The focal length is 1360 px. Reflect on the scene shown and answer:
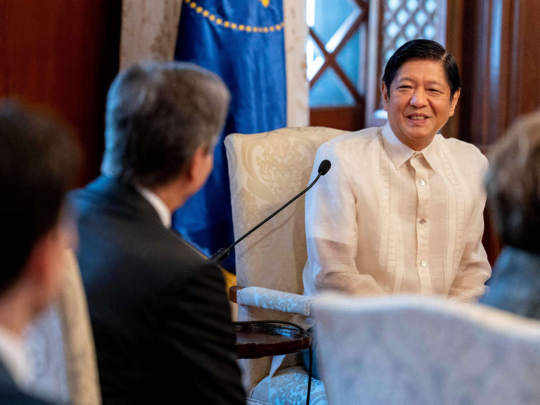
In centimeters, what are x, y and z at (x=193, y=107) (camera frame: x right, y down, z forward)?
(-12, -15, 211)

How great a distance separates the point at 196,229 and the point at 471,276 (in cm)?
124

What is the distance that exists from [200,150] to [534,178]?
1.81ft

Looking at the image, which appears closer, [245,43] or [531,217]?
[531,217]

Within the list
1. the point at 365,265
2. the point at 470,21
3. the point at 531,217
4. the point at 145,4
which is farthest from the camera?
the point at 470,21

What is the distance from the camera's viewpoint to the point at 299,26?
5695 mm

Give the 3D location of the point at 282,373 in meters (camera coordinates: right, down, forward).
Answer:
(0.04, 0.51, 4.07)

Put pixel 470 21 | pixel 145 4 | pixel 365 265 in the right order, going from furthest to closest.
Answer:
pixel 470 21 > pixel 145 4 > pixel 365 265

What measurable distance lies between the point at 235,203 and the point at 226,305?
2.24m

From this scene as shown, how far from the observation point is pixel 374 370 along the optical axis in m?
1.94

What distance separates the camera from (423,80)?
430cm

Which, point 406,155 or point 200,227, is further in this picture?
point 200,227

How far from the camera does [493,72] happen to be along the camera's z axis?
656 centimetres

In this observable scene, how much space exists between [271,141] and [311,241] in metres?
0.47

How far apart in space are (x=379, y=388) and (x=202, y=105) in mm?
523

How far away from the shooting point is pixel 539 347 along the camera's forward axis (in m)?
1.58

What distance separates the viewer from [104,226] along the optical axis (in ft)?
6.70

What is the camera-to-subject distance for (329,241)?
407 centimetres

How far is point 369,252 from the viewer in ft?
13.7

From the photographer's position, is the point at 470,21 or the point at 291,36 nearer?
the point at 291,36

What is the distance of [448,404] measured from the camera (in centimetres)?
181

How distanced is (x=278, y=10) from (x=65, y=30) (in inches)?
35.1

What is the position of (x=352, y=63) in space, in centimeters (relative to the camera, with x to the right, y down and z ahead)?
(42, -70, 681)
